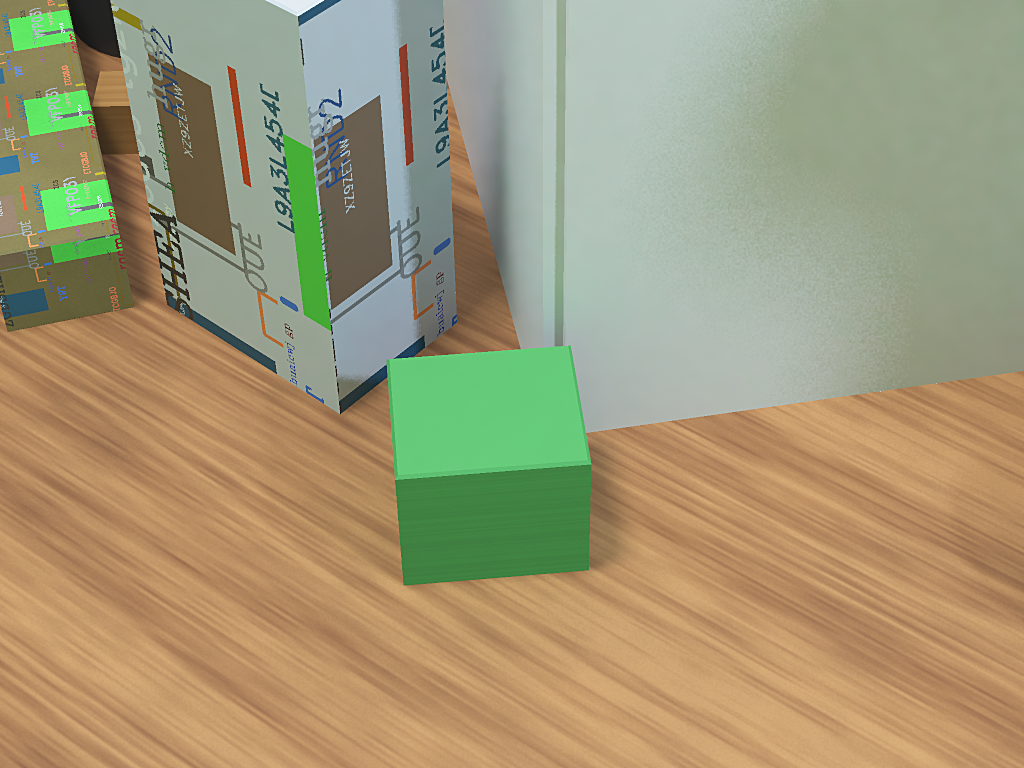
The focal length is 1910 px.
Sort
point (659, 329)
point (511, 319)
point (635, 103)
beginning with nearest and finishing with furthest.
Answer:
1. point (635, 103)
2. point (659, 329)
3. point (511, 319)

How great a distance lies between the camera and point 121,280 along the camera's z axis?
0.686 metres

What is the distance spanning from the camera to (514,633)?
1.927 ft

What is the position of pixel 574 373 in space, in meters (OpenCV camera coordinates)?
(0.020, -0.003, 0.597)

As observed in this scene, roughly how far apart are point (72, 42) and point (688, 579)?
339 millimetres

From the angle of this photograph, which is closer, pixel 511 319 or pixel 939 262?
pixel 939 262

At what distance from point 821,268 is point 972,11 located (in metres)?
0.099

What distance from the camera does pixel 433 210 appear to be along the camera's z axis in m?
0.642

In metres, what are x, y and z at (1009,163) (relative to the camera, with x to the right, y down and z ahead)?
(0.156, -0.069, 0.598)

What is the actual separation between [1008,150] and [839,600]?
15.0 centimetres

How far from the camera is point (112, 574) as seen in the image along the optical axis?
60.6 cm

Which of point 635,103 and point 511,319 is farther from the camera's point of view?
point 511,319

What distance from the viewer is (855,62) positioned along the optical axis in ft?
1.835

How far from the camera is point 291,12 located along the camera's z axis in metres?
0.543

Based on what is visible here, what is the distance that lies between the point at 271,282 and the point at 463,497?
0.371ft

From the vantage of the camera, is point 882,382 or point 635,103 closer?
point 635,103

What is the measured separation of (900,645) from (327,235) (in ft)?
0.717

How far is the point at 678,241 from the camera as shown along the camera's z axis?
0.596 meters

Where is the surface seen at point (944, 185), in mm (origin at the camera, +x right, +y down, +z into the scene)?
(136, -62, 600)

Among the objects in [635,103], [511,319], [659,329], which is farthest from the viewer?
[511,319]

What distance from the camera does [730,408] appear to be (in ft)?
2.143

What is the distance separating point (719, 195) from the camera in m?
0.585

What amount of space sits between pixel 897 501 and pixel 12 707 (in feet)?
0.941
